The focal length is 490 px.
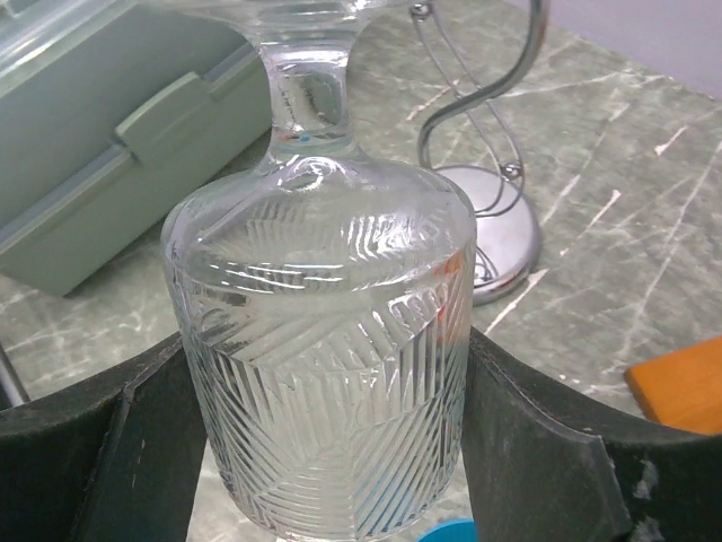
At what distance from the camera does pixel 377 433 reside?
0.106 metres

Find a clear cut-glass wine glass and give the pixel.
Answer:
(319, 338)

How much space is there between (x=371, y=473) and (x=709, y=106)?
1.876 ft

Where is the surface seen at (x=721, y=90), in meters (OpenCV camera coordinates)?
(0.369, -0.184, 0.500)

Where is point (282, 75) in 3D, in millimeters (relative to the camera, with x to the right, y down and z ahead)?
(-15, -38, 95)

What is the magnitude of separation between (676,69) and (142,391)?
2.025ft

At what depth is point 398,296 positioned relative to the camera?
95 millimetres

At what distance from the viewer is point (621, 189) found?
1.555 ft

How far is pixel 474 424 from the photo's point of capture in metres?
0.120

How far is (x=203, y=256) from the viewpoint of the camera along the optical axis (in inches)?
3.73

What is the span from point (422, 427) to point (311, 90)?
7.6 cm

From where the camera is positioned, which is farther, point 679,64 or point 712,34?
point 679,64

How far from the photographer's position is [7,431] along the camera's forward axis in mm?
65

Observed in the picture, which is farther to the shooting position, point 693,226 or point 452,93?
point 452,93

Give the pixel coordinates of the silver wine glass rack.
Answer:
(482, 168)

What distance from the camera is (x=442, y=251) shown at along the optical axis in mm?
98

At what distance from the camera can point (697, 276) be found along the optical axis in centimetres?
42.5

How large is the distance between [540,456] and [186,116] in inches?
17.75

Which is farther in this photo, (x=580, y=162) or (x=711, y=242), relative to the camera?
(x=580, y=162)
